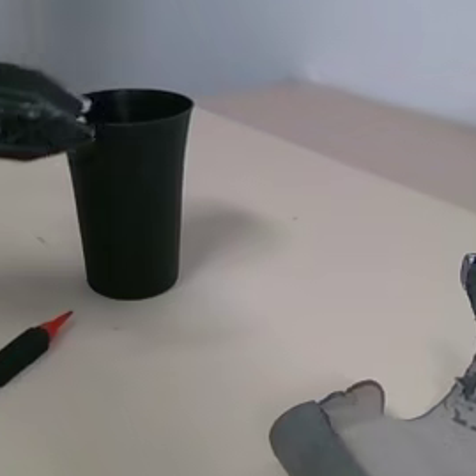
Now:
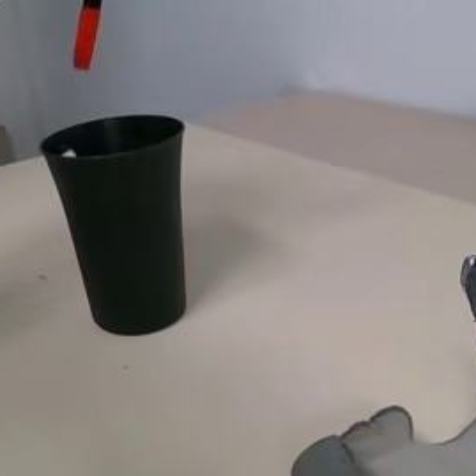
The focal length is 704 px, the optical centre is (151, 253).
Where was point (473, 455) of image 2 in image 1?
[437, 432]
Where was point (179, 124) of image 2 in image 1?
[189, 102]
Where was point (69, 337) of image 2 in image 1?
[64, 296]
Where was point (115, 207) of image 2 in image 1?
[122, 175]
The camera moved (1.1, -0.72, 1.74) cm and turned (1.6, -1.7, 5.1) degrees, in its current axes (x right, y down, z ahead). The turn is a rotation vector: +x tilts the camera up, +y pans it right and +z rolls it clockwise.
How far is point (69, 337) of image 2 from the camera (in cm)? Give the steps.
Match in image 1: (64, 296)
Lens distortion: small
Corrected for the turn = (64, 296) rotated by (-1.6, 1.7, -5.1) degrees = (90, 322)
Parallax in x = 90 − 69 = 21 px
Pixels from centre = 90 − 151 = -61 px
Depth = (focal length × move right − pixels from centre × move ahead) / parallax = (704 × 1.1 − (-61) × 1.74) / 21 = (774.4 − (-106.14)) / 21 = 880.54 / 21 = 41.9 cm
